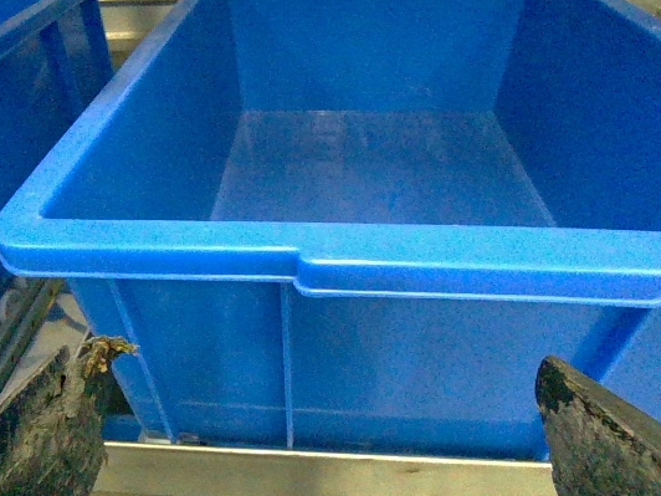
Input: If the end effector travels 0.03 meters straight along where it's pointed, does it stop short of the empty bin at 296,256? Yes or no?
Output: Yes
